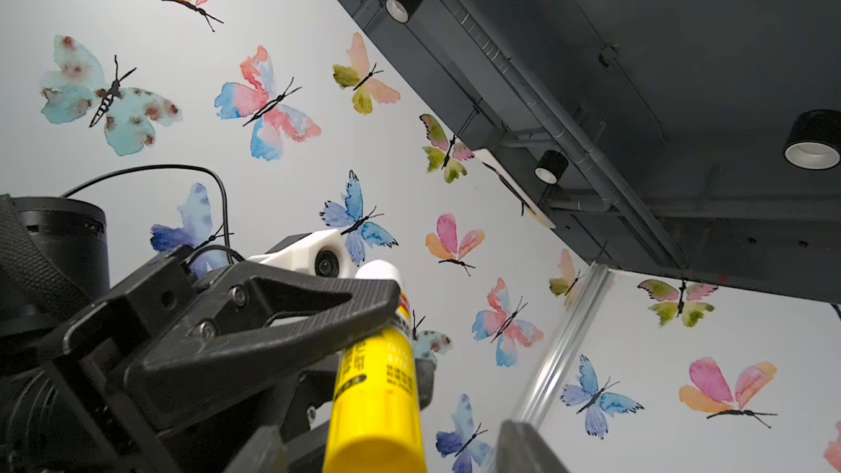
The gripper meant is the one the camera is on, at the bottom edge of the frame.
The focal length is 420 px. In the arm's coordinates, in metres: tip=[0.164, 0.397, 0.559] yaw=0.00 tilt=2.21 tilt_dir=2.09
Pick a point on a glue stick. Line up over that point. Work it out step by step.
Glue stick: at (378, 426)
Where the gripper would land: (386, 451)
Error right in the image ≈ -0.005 m
Error up in the image ≈ -0.006 m (measured in the arm's xy plane; from this camera angle, the point appears above the landing spot)
Image right, in the arm's axes = (cos(yaw), sin(yaw)) = (cos(0.00), sin(0.00)) = (1.000, 0.000)
Image up, in the arm's axes = (-sin(yaw), cos(yaw)) = (0.000, 1.000)
Move = error right × image right + error up × image up = -0.005 × (1.000, 0.000) + (-0.006) × (0.000, 1.000) = (-0.005, -0.006) m
Target = tip + move = (0.164, 0.397) + (-0.005, -0.006) = (0.159, 0.391) m
Distance to move = √((-0.005)² + (-0.006)²) = 0.008 m
Lined up before the move (within 0.02 m)? 0.008 < 0.02, so yes
